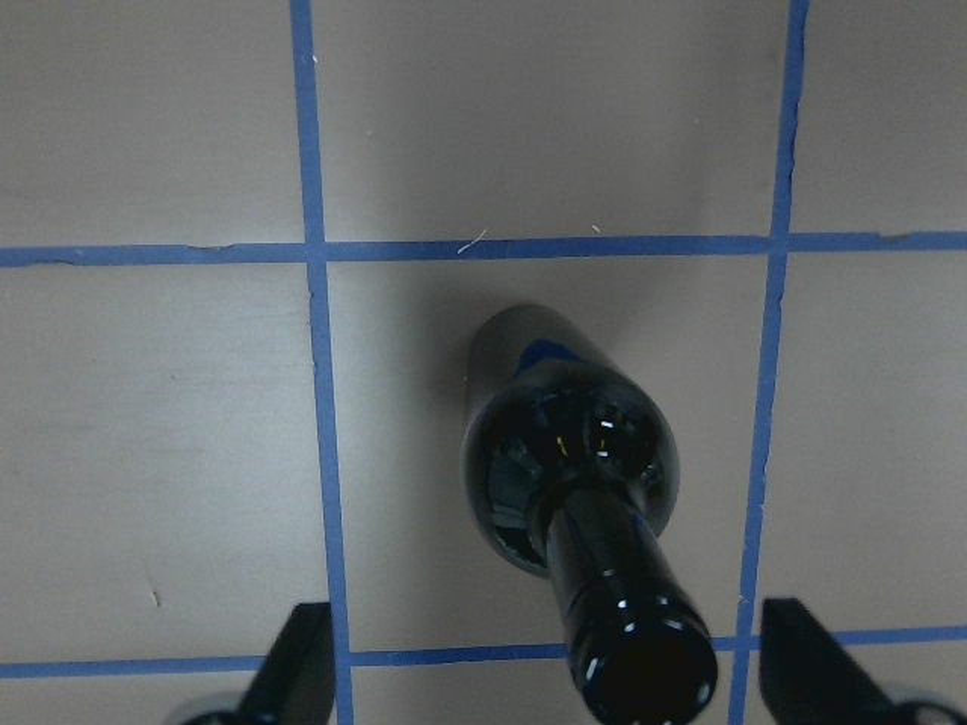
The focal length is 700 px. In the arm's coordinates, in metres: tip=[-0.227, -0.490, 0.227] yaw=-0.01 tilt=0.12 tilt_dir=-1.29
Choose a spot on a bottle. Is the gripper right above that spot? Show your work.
Bottle: at (568, 449)
Going straight down, the gripper lands at: (528, 546)
Gap right in the image ≈ 0.013 m
Gap up in the image ≈ 0.022 m
Image right, in the arm's axes = (cos(yaw), sin(yaw)) = (cos(-0.01), sin(-0.01)) = (1.000, -0.010)
Image up, in the arm's axes = (-sin(yaw), cos(yaw)) = (0.010, 1.000)
Move = gap right × image right + gap up × image up = 0.013 × (1.000, -0.010) + 0.022 × (0.010, 1.000) = (0.013, 0.022) m
Target = tip + move = (-0.227, -0.490) + (0.013, 0.022) = (-0.214, -0.468) m
Distance to move = √(0.013² + 0.022²) = 0.026 m
Lined up (within 0.02 m)? 0.026 ≥ 0.02, so no
